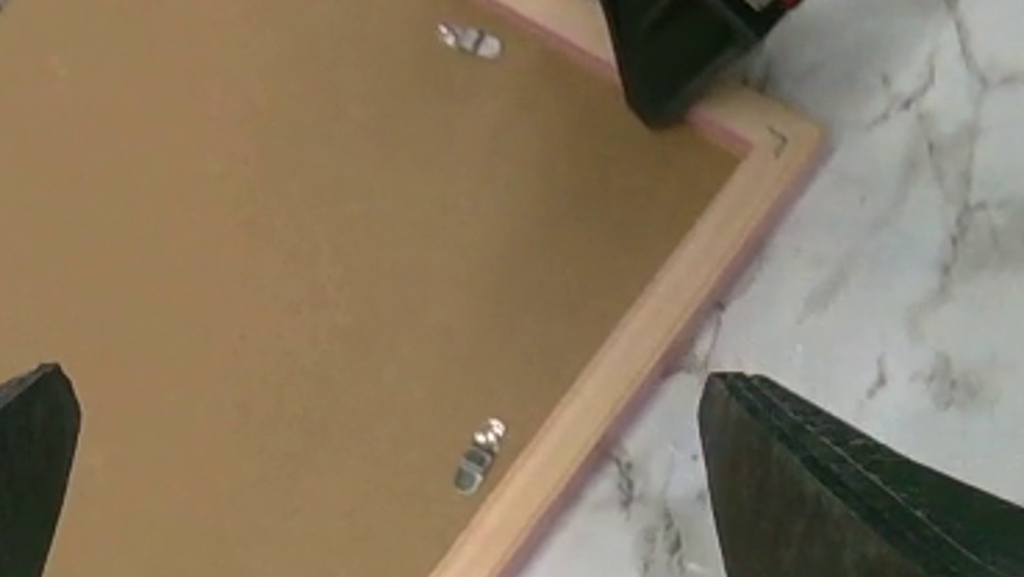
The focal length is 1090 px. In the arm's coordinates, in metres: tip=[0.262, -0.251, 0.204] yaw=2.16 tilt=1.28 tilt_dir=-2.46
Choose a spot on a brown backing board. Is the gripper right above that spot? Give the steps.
Brown backing board: pixel (306, 239)
Going straight down, the gripper lands at: (605, 566)
Offset right in the picture ≈ -0.091 m
Offset up in the picture ≈ 0.108 m
Picture right, in the arm's axes = (cos(yaw), sin(yaw)) = (cos(2.16), sin(2.16)) = (-0.556, 0.831)
Picture up, in the arm's axes = (-sin(yaw), cos(yaw)) = (-0.831, -0.556)
Move = offset right * picture right + offset up * picture up = -0.091 * (-0.556, 0.831) + 0.108 * (-0.831, -0.556) = (-0.039, -0.136) m
Goal = tip + move = (0.262, -0.251) + (-0.039, -0.136) = (0.223, -0.387) m
Distance to move = sqrt((-0.039)^2 + (-0.136)^2) = 0.141 m
Lined up (within 0.02 m)? 0.141 >= 0.02, so no
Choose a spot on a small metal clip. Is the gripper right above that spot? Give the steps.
Small metal clip: pixel (484, 448)
Going straight down, the gripper lands at: (605, 566)
Offset right in the picture ≈ -0.034 m
Offset up in the picture ≈ 0.034 m
Picture right, in the arm's axes = (cos(yaw), sin(yaw)) = (cos(2.16), sin(2.16)) = (-0.556, 0.831)
Picture up, in the arm's axes = (-sin(yaw), cos(yaw)) = (-0.831, -0.556)
Move = offset right * picture right + offset up * picture up = -0.034 * (-0.556, 0.831) + 0.034 * (-0.831, -0.556) = (-0.009, -0.047) m
Goal = tip + move = (0.262, -0.251) + (-0.009, -0.047) = (0.253, -0.298) m
Distance to move = sqrt((-0.009)^2 + (-0.047)^2) = 0.048 m
Lined up (within 0.02 m)? 0.048 >= 0.02, so no
